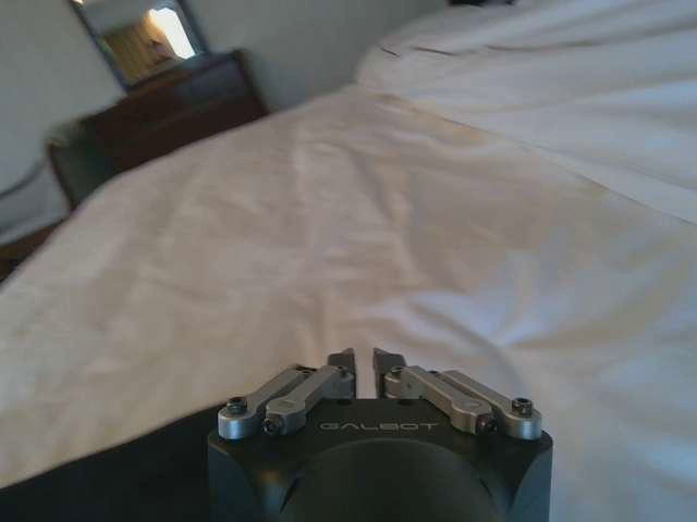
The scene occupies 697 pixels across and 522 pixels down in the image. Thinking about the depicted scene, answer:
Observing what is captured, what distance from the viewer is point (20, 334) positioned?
635mm

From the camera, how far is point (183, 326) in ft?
1.664

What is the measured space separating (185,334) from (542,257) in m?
0.387

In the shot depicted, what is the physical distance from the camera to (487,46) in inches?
28.02

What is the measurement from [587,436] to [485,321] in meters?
0.108

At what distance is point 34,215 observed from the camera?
3254 mm

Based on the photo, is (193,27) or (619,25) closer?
(619,25)

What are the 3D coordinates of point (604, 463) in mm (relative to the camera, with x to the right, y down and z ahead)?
(146, 111, 236)

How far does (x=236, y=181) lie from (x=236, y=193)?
8.0cm

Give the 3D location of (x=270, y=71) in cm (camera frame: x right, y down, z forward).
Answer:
(-54.6, -144.7, 317.0)

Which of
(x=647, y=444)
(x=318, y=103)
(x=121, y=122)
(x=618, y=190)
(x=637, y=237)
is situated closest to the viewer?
(x=647, y=444)

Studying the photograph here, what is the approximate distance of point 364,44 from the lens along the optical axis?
315.8 cm

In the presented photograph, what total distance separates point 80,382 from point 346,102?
3.138 feet

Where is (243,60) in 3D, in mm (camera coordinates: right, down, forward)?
(-645, -1317, 2727)

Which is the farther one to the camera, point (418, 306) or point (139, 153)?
point (139, 153)

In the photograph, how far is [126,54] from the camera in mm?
2965

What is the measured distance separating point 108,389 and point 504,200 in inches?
18.85

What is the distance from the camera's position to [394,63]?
3.419 ft

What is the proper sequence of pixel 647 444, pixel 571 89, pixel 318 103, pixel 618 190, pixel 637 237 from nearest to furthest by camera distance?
pixel 647 444, pixel 637 237, pixel 618 190, pixel 571 89, pixel 318 103

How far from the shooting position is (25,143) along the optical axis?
10.270 ft

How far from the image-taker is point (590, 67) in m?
0.468

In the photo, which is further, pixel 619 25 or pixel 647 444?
pixel 619 25

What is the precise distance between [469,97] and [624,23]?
0.686 ft
